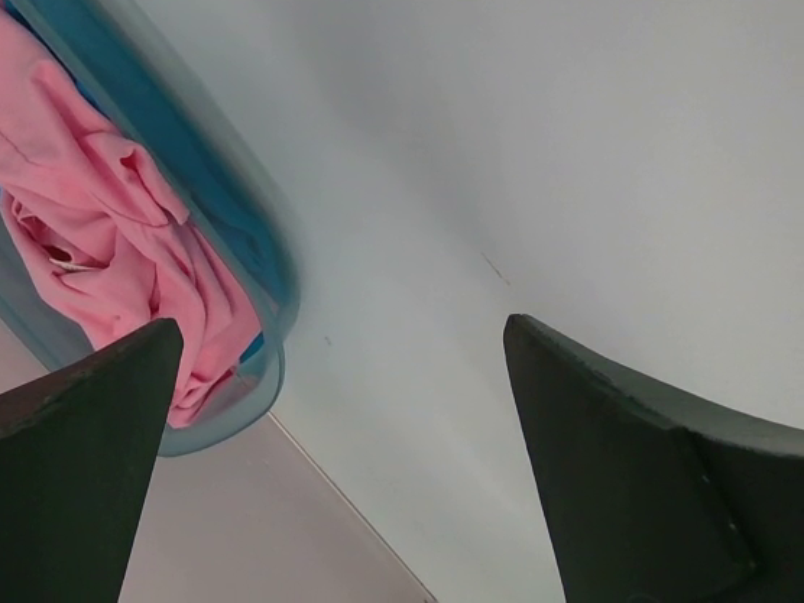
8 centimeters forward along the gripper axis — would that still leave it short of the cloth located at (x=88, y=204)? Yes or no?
Yes.

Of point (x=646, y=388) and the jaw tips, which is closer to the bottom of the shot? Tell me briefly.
Point (x=646, y=388) is nearer the bottom of the shot than the jaw tips.

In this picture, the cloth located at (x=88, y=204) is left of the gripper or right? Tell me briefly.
Looks like left.

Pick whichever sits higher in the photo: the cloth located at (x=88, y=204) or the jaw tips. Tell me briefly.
In the photo, the cloth located at (x=88, y=204) appears higher than the jaw tips.

